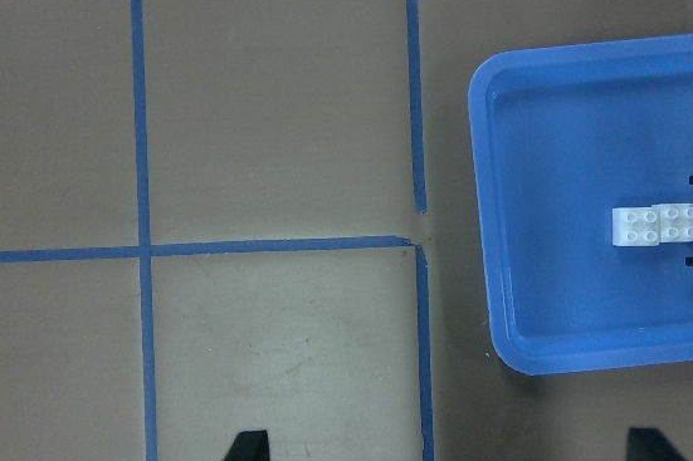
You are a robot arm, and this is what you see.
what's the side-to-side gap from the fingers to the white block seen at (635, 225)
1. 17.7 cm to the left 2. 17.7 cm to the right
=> 2
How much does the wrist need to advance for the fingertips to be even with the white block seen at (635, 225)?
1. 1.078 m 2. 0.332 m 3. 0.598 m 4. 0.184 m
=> 2
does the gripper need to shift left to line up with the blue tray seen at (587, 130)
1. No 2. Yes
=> 1
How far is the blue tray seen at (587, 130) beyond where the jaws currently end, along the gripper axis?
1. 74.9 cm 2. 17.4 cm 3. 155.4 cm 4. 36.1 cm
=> 4
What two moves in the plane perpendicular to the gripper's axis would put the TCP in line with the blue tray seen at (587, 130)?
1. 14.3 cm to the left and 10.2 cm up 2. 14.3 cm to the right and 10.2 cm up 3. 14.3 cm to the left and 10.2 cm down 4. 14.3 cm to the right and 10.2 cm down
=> 2
